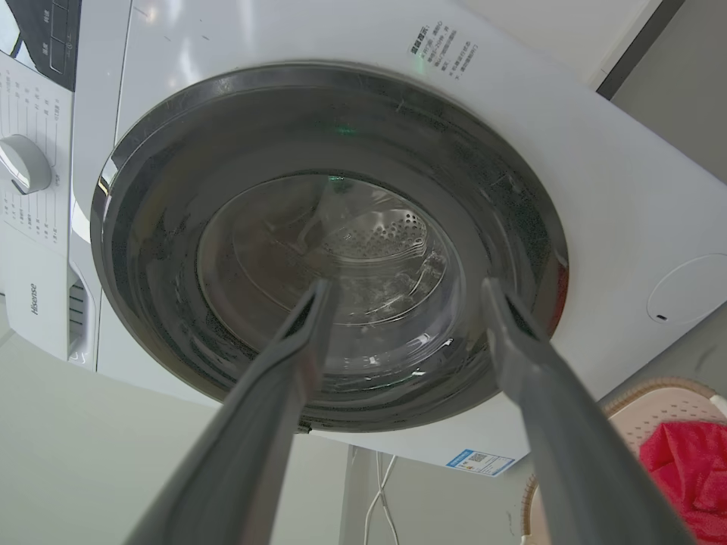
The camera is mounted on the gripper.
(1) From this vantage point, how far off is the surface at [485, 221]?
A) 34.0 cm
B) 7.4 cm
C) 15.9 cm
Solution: A) 34.0 cm
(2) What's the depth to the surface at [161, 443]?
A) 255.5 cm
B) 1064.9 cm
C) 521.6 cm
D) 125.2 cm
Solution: D) 125.2 cm
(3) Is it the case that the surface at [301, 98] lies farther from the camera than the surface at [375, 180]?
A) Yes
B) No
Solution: B) No
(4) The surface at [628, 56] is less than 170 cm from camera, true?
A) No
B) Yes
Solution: B) Yes
